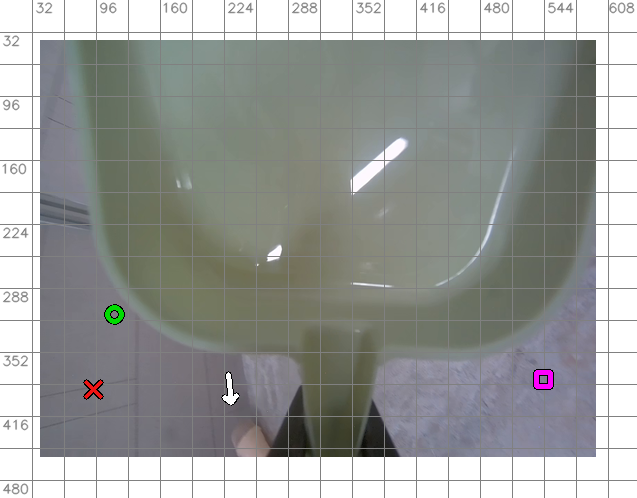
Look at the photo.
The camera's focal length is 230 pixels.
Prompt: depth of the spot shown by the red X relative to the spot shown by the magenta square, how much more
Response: roughly 0.131 metres

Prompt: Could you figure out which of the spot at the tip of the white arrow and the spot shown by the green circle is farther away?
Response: the spot at the tip of the white arrow

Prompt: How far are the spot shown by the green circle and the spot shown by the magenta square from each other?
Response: roughly 0.616 metres

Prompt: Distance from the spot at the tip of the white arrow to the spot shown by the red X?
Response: roughly 0.228 metres

